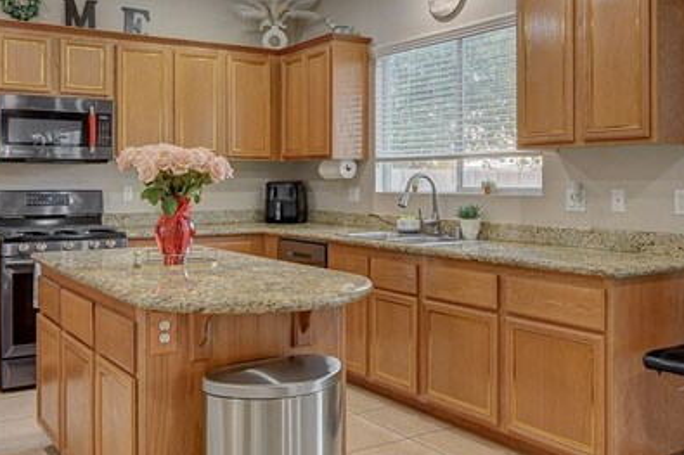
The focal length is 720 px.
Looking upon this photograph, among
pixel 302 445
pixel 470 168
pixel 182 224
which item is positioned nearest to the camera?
pixel 302 445

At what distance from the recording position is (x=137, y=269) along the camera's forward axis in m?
2.75

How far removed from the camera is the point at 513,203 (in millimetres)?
4145

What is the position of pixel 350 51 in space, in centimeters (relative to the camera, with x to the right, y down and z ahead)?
(6, -130, 517)

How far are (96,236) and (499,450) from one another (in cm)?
278

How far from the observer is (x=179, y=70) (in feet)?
17.2

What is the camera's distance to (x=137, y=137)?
5.09 m

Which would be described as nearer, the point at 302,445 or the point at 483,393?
the point at 302,445

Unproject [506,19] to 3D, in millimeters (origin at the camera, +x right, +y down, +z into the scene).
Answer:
(956, -1210, 4105)

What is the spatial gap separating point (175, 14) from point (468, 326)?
352 cm

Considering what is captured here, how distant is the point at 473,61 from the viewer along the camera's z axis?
4401mm

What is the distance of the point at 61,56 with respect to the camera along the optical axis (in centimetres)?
473

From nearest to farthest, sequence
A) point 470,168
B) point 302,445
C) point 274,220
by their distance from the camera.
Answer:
point 302,445 < point 470,168 < point 274,220

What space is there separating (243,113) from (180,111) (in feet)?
1.73

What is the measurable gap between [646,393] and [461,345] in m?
0.88

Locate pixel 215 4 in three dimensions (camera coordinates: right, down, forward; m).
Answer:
(-1.04, -1.84, 5.75)

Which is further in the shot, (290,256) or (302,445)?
(290,256)

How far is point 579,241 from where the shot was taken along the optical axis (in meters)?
3.78

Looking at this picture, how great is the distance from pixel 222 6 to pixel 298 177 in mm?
1571

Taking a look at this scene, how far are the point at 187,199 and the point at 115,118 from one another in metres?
2.48

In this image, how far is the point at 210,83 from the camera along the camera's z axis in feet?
17.7

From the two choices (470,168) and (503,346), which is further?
(470,168)

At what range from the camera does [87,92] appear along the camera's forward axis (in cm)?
486
